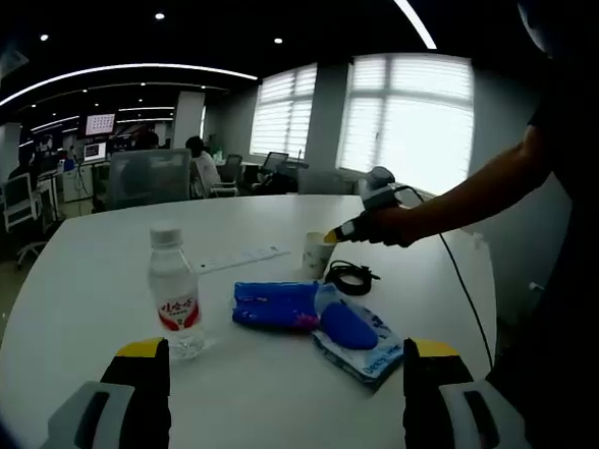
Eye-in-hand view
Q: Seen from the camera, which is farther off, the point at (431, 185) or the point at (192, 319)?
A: The point at (431, 185).
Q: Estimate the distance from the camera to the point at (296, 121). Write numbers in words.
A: Three hundred twenty-four centimetres.
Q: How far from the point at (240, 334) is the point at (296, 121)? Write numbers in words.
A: Three hundred forty-nine centimetres.
